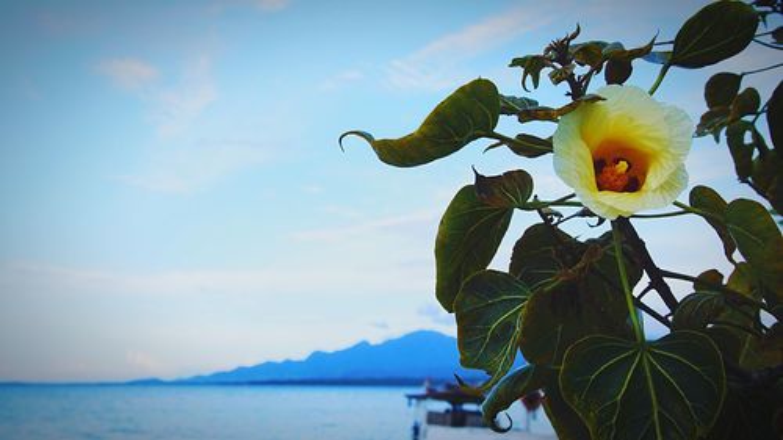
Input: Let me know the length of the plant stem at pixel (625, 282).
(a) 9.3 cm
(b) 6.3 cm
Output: b
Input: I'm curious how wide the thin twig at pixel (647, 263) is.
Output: 0.7 cm
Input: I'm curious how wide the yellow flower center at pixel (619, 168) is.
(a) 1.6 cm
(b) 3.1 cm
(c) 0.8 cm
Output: b
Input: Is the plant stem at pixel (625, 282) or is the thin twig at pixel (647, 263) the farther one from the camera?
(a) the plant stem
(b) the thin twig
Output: b
